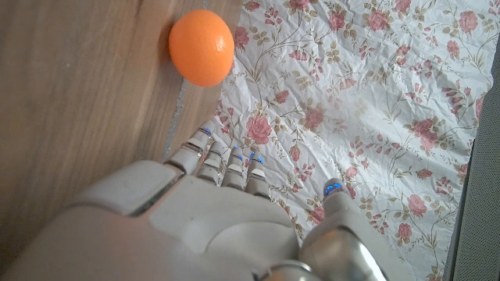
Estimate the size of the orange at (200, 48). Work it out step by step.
Actual span ~ 7.1 cm
Endpoints: (175, 66), (229, 30)
Span in pixels = sqrt((229 - 175)**2 + (66 - 30)**2) = 65 px
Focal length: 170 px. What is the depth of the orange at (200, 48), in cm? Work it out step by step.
Distance from the camera = focal length * actual span / span in pixels = 170 * 7.1 / 65 = 18.6 cm
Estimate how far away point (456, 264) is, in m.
1.015
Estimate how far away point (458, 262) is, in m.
1.011
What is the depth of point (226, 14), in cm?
38.9
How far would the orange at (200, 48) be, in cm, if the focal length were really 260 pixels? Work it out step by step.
Distance from the camera = focal length * actual span / span in pixels = 260 * 7.1 / 65 = 28.4 cm
